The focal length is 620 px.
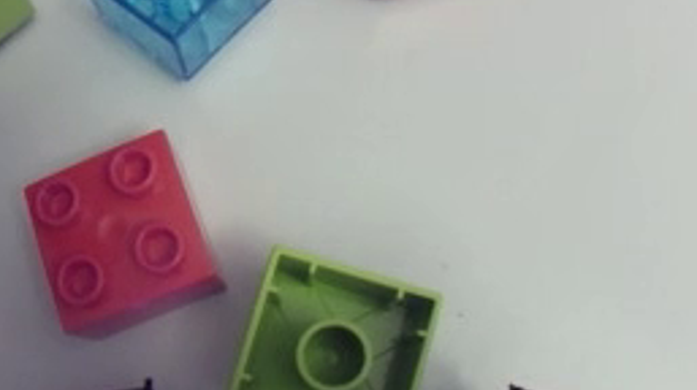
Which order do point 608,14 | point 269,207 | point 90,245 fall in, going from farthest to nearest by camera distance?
point 608,14, point 269,207, point 90,245

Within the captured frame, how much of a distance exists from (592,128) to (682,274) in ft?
0.140

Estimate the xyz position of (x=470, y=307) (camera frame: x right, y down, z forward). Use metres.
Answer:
(0.026, 0.024, 0.130)

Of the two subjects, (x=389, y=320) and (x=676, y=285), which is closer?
(x=389, y=320)

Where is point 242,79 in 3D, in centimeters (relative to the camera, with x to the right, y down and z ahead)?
(-2.4, -2.7, 14.1)

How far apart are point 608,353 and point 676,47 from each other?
0.294 ft

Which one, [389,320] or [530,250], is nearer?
[389,320]

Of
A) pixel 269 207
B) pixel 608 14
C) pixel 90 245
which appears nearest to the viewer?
pixel 90 245

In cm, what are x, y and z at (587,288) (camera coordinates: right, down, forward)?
(5.5, 2.1, 13.3)

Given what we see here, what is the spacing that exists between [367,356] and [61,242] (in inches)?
2.42

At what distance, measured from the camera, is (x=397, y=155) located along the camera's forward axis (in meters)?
0.138

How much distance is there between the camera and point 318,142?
0.452ft

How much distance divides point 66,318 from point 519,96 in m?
0.112

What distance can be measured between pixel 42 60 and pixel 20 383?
0.079 metres

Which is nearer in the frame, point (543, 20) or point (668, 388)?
point (668, 388)

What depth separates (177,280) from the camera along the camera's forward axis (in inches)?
4.27

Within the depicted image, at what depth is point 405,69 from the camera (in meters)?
0.145

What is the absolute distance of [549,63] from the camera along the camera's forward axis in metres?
0.149

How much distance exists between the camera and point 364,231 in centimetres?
13.3

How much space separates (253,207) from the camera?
0.133 meters

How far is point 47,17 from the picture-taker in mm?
143

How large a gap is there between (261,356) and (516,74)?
0.299ft

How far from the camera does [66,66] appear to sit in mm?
139
